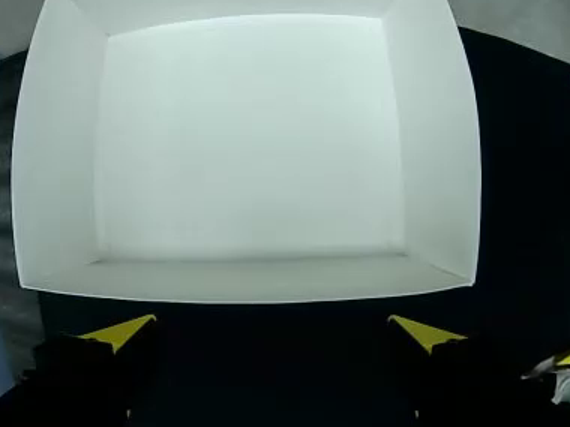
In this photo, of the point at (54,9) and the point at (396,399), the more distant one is the point at (396,399).
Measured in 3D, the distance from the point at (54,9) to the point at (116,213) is 24.7 centimetres.
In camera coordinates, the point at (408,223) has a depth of 34.1 centimetres.
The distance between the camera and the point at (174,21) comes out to 32.7 centimetres.
